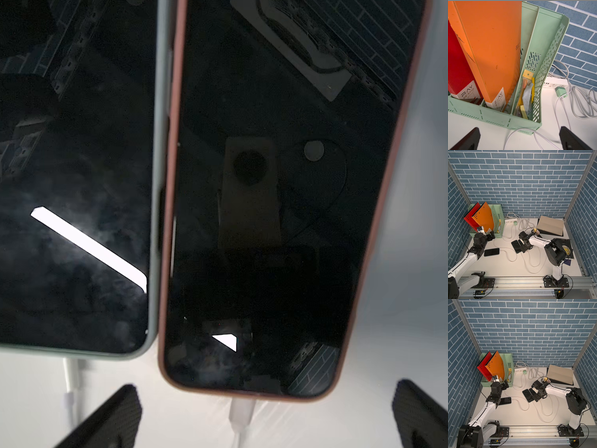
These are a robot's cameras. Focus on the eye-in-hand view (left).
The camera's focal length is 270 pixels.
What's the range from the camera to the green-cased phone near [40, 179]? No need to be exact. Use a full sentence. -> The image puts the green-cased phone near [40, 179] at a depth of 0.09 m.
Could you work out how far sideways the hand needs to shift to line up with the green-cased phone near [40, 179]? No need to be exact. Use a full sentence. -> The lateral offset of the green-cased phone near [40, 179] from the gripper fingertips is 0.07 m left.
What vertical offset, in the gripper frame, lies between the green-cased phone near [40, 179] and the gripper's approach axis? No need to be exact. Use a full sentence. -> The gripper-frame vertical offset from the gripper line to the green-cased phone near [40, 179] comes out to 0.06 m up.
